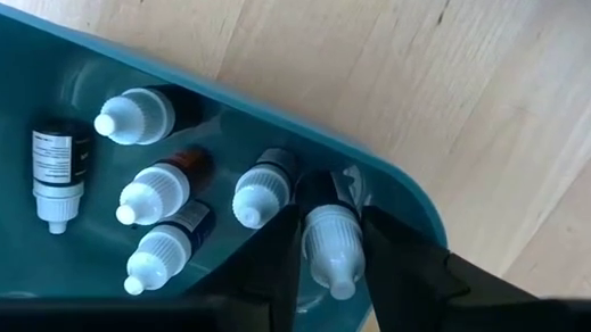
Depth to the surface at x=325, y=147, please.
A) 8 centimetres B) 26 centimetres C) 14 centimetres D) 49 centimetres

C

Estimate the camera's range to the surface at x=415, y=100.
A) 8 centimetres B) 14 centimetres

B

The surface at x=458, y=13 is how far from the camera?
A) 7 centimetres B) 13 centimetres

B

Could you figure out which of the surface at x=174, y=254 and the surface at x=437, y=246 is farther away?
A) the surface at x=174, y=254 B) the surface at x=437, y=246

A

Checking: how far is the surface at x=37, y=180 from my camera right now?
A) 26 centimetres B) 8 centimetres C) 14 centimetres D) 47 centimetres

C

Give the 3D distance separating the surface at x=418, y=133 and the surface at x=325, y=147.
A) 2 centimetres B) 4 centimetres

B

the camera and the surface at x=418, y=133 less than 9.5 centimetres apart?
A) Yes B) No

B

